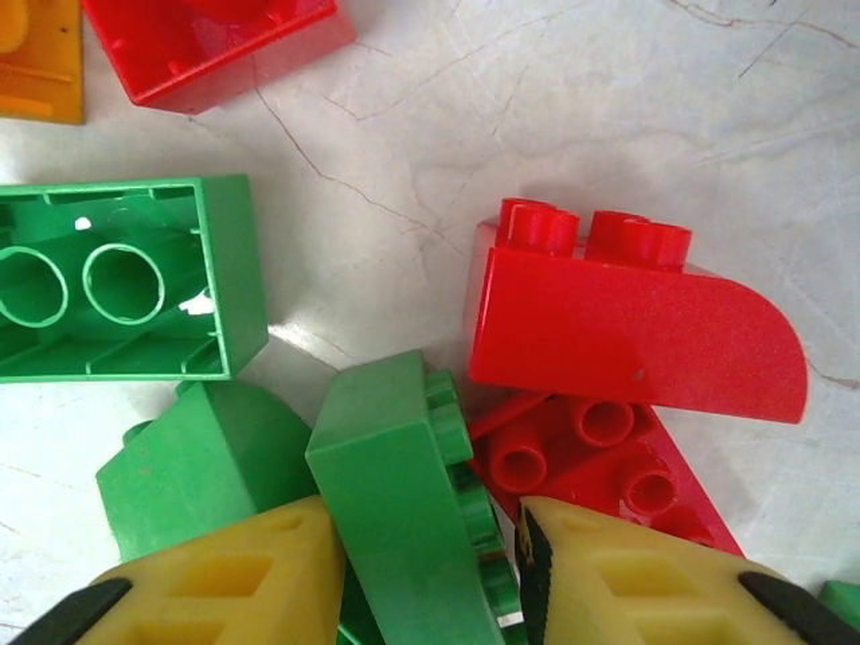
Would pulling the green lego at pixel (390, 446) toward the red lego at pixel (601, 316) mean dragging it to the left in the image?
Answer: no
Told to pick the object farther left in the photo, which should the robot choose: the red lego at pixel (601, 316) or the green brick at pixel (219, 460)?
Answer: the green brick
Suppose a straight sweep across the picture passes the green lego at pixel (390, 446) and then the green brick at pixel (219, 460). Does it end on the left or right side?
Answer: left
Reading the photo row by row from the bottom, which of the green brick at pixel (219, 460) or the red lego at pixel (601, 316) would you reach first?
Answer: the green brick
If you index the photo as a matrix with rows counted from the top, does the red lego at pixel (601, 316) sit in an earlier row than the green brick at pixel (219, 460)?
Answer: yes
